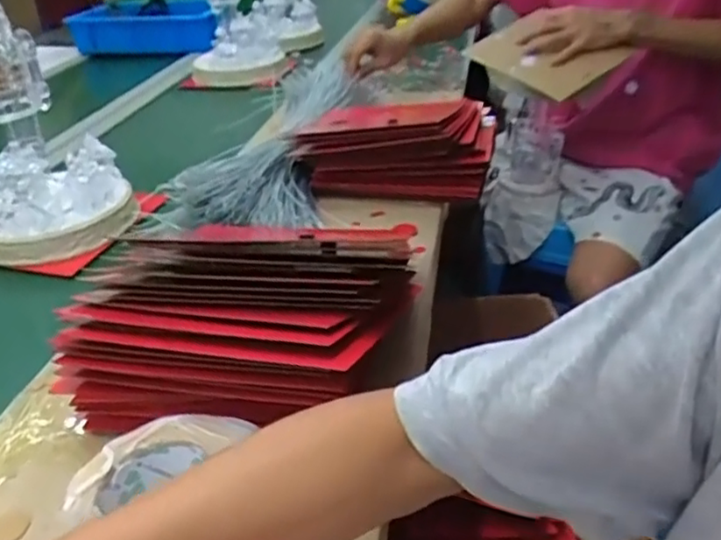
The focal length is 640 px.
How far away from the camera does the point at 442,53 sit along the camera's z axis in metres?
1.433

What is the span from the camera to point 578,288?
1.294 metres

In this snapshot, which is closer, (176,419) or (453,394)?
(453,394)

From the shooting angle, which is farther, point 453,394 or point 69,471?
point 69,471

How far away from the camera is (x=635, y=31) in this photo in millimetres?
1079

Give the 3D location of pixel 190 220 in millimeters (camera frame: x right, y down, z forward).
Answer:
(-190, -55, 707)

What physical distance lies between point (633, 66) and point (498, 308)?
0.480 meters

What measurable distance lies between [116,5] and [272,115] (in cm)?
121.9

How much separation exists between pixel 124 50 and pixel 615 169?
4.568ft

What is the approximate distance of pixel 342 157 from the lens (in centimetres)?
82.4

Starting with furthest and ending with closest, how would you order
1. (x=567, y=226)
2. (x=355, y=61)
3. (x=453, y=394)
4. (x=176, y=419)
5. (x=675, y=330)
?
(x=567, y=226)
(x=355, y=61)
(x=176, y=419)
(x=453, y=394)
(x=675, y=330)

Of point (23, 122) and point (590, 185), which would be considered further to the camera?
point (590, 185)

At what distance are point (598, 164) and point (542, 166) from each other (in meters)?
0.111

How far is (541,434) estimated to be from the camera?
27.8 cm

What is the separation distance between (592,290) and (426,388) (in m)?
1.051

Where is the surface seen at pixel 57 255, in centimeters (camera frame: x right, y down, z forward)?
(-37.1, -1.7, 76.8)

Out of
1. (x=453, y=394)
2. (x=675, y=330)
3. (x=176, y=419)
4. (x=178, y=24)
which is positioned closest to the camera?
(x=675, y=330)

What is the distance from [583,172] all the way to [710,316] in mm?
1130

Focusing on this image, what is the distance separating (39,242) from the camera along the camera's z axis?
77.1 cm

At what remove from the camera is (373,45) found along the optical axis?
127.7cm

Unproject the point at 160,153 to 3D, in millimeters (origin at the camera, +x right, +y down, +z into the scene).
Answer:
(-430, -251, 1361)

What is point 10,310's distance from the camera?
29.20 inches

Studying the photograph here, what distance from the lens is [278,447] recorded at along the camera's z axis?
29.5cm
